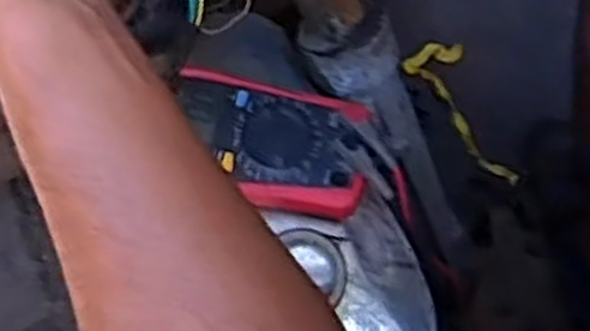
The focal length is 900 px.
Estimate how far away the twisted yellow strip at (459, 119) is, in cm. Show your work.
Opposite edges: (419, 49), (521, 178)
Real size ~ 21.1 cm
Apparent size = sqrt((521 - 419)**2 + (178 - 49)**2) = 164 px
Distance from the camera = focal length * real size / apparent size = 900 * 21.1 / 164 = 115.8 cm
